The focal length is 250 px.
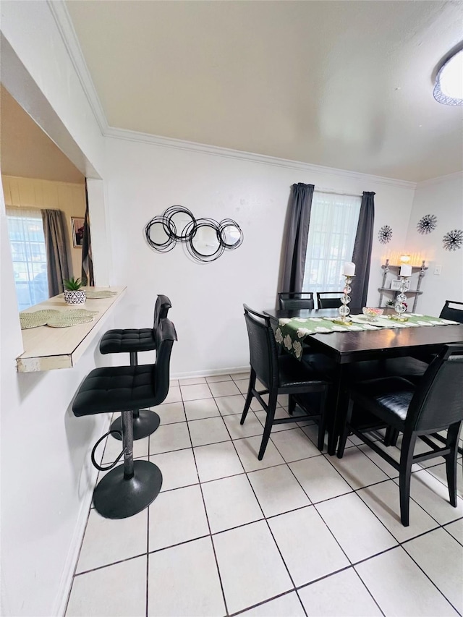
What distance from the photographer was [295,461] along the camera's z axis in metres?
1.76

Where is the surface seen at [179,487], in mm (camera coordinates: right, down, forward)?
(-321, 1112, 1529)

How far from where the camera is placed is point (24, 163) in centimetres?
281

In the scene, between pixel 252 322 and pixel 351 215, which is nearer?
pixel 252 322

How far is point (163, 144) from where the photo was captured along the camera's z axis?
2426 mm

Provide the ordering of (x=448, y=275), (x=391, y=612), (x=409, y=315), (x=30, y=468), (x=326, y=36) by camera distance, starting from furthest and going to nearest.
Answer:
1. (x=448, y=275)
2. (x=409, y=315)
3. (x=326, y=36)
4. (x=391, y=612)
5. (x=30, y=468)

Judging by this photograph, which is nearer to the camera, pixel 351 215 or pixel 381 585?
pixel 381 585

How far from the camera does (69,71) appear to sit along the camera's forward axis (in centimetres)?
134

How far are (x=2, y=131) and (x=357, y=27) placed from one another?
2.61 meters

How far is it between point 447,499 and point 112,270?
122 inches

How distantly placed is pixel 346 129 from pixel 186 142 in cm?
148

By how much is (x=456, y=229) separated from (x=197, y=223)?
3.26m

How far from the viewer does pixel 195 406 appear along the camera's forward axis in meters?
2.38

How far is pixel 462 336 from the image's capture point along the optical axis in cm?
192

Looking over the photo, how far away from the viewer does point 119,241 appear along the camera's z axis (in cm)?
249

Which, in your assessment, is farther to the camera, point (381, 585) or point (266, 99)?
point (266, 99)

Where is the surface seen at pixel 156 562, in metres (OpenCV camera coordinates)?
(-0.35, 1.19, 1.16)

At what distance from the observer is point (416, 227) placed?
3.56 m

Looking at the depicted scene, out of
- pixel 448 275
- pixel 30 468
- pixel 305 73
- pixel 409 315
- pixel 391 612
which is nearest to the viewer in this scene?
pixel 30 468

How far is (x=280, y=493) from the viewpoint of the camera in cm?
151

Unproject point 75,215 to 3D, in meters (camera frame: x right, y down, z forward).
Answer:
(-2.29, -1.37, 3.63)

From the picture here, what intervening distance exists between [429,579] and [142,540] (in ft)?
4.46

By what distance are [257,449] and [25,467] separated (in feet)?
4.89
